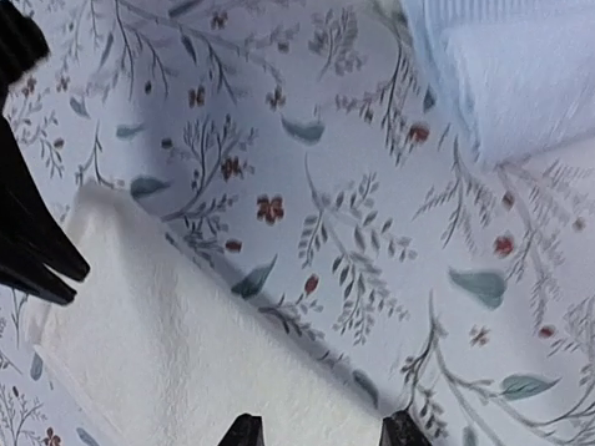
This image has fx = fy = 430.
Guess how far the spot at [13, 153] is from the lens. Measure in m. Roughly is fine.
0.13
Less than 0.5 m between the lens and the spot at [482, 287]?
yes
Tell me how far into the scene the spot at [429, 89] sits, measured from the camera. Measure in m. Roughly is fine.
0.23
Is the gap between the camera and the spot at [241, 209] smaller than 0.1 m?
no
